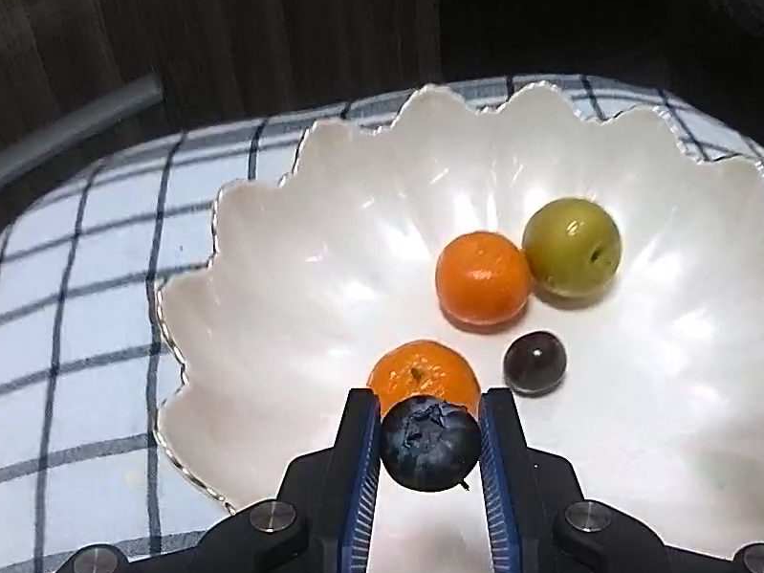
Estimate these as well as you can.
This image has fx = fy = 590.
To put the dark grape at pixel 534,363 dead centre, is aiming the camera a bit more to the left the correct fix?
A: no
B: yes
A: no
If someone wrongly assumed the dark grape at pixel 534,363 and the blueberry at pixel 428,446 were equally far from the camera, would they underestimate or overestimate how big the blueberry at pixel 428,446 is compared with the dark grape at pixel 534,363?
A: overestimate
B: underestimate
A: overestimate
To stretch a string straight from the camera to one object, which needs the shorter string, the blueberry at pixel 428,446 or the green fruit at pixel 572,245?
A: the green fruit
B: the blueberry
B: the blueberry
